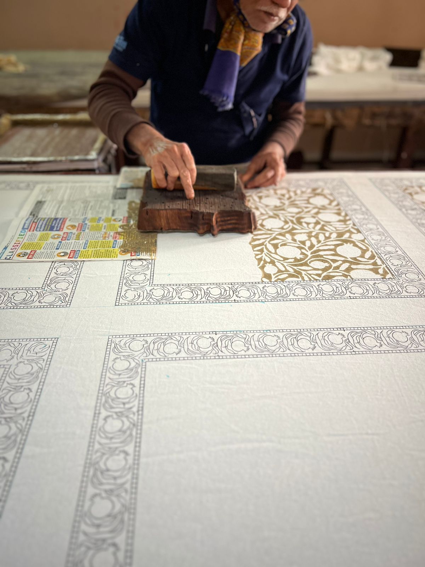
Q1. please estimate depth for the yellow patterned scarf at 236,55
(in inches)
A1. 50.7 in

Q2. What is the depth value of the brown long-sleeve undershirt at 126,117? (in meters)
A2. 1.296 m

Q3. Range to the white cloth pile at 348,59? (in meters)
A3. 2.571 m

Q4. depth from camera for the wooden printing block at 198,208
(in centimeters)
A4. 116.0 cm

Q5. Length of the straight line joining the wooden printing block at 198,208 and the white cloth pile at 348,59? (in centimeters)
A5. 176.4 cm

